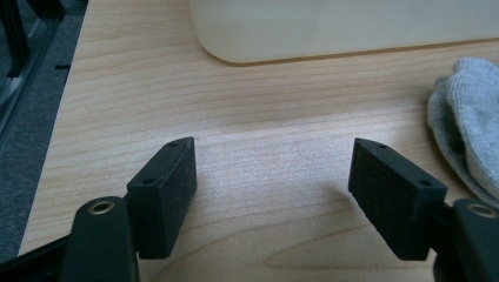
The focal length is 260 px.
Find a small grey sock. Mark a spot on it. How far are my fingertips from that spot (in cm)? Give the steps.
Where the fingertips would meet: at (271, 158), depth ≈ 11.4 cm
Small grey sock: at (463, 103), depth ≈ 10.2 cm
Forward = object depth − fingertip depth = 10.2 − 11.4 = -1.2 cm
Right of the fingertips ≈ 7.6 cm
Down from the fingertips ≈ -2.3 cm
Straight-line distance = √(forward² + right² + down²) = √((-1.2)² + 7.6² + (-2.3)²) = 8.0 cm
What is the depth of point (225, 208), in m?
0.103
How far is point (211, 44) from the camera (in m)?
0.131
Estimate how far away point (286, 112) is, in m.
0.128
